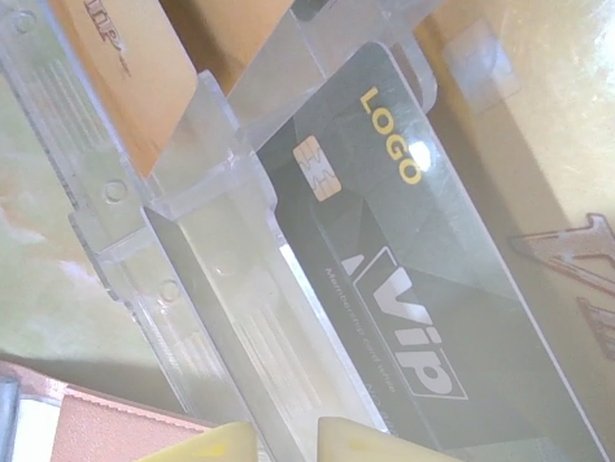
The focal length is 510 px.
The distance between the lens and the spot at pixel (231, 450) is 7.6 cm.
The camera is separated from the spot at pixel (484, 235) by 7.4 cm.
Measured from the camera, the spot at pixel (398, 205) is 8.3 cm away.
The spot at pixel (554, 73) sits 6.8 cm from the camera.
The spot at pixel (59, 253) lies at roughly 16.0 cm from the camera.
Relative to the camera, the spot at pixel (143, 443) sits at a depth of 15.8 cm.
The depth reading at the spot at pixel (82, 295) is 16.0 cm.
